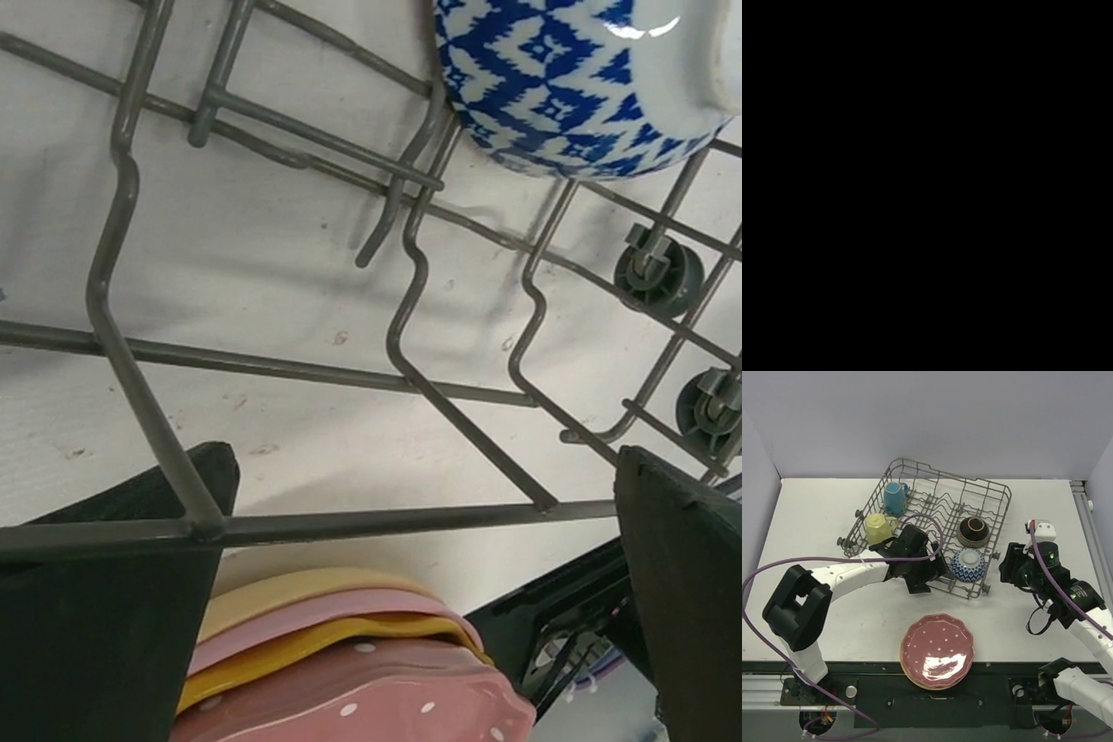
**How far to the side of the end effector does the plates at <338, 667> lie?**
Left: 2.9 cm

